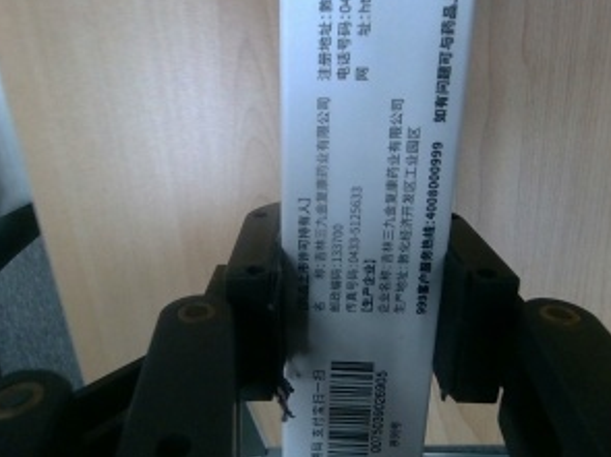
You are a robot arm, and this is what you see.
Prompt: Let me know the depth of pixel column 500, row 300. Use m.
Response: 0.08 m

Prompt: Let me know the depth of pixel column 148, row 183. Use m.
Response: 0.24 m

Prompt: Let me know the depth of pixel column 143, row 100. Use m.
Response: 0.22 m

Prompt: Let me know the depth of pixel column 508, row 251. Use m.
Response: 0.24 m

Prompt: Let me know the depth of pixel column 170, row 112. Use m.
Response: 0.22 m

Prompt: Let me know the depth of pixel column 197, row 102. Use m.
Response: 0.22 m

